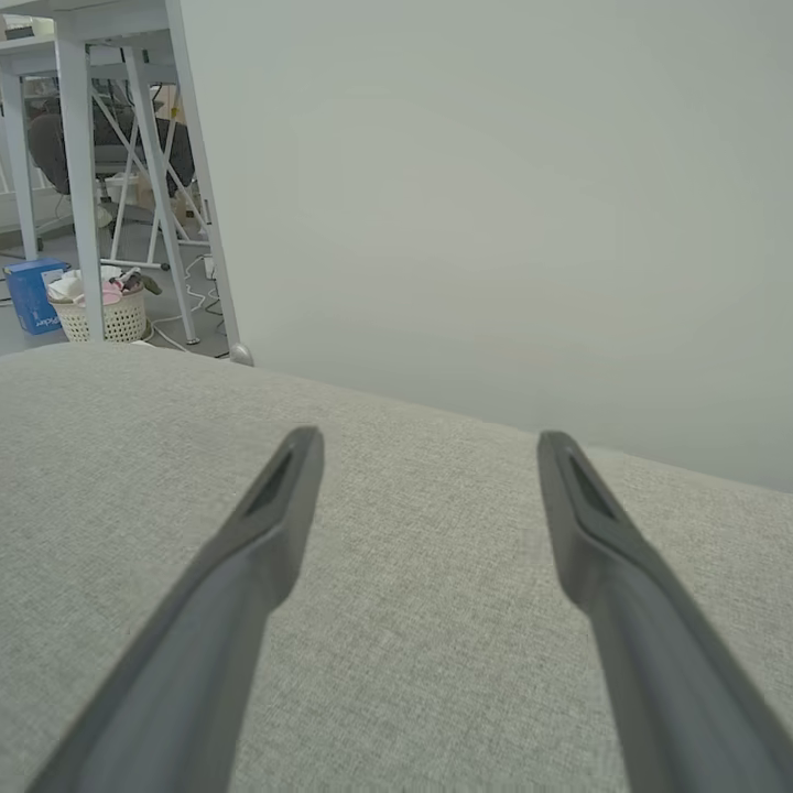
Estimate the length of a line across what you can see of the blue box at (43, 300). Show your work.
Actual size ≈ 21.4 cm
Edge pixels: (34, 260), (51, 331)
Apparent size = sqrt((51 - 34)^2 + (331 - 260)^2) = 73 px
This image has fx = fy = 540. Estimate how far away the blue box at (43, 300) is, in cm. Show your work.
Depth = focal length * actual size / apparent size = 540 * 21.4 / 73 = 158.3 cm
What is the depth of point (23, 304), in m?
1.599
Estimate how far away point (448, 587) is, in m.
0.235
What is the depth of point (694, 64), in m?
0.401
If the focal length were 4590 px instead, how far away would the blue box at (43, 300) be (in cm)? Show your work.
Depth = focal length * actual size / apparent size = 4590 * 21.4 / 73 = 1345.6 cm
